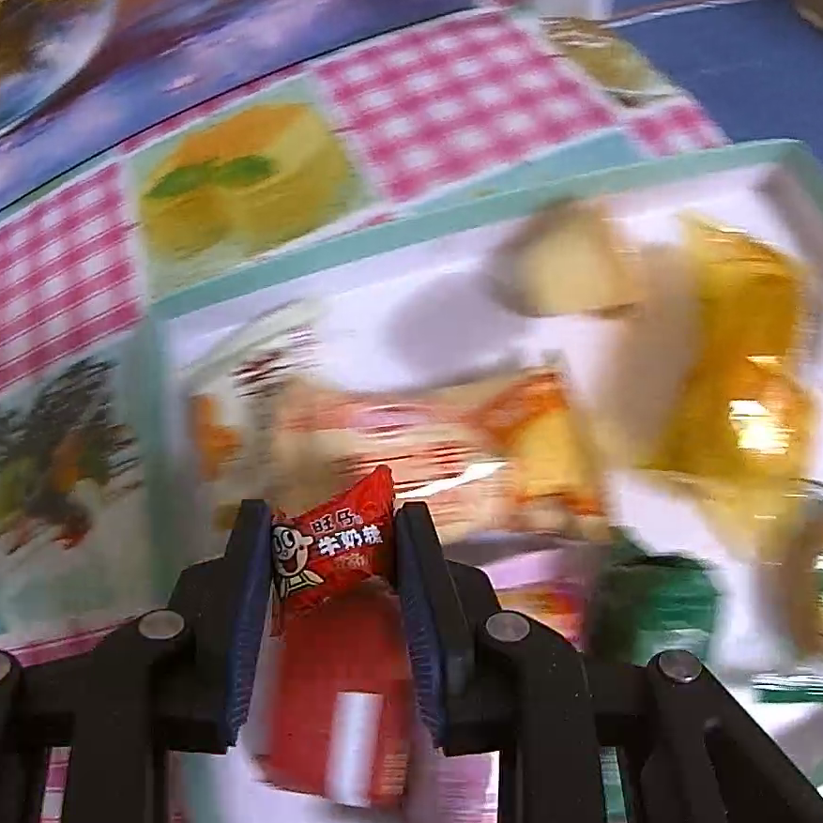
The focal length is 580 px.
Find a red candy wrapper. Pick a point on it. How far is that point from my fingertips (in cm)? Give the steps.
Where the fingertips would meet: pixel (331, 522), depth ~ 12.9 cm
Red candy wrapper: pixel (331, 548), depth ~ 11.4 cm
Forward = object depth - fingertip depth = 11.4 - 12.9 = -1.5 cm
Right of the fingertips ~ 0.0 cm
Down from the fingertips ~ 0.1 cm
Total distance = sqrt(forward**2 + right**2 + down**2) = sqrt((-1.5)**2 + 0.0**2 + 0.1**2) = 1.5 cm
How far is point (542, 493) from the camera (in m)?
0.148
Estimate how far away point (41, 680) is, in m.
0.068
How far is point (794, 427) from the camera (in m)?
0.130
